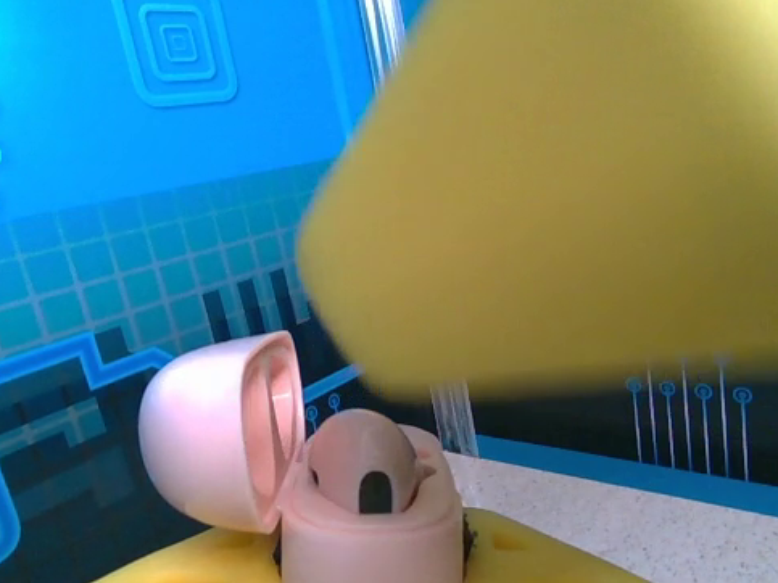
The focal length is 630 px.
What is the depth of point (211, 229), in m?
0.63
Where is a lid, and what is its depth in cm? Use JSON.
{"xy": [224, 408], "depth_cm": 6.7}
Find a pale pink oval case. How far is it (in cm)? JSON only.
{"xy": [363, 503], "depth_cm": 6.5}
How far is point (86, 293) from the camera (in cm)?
54.6
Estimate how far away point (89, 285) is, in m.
0.55
